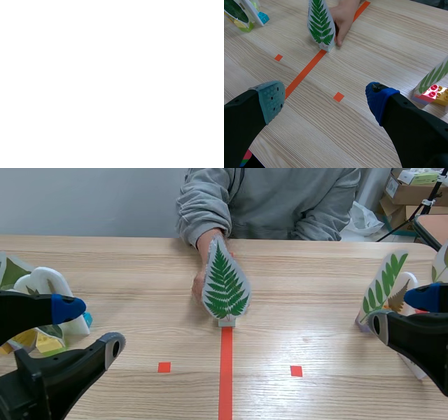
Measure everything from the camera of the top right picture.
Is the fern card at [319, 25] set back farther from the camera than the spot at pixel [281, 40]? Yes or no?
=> No.
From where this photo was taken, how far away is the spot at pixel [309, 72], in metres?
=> 0.364 m.
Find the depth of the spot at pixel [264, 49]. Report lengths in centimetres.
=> 42.0 cm.
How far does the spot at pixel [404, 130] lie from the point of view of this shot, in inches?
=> 3.3 in.
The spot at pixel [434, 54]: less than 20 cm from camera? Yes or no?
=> No.
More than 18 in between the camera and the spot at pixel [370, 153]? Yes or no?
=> No.
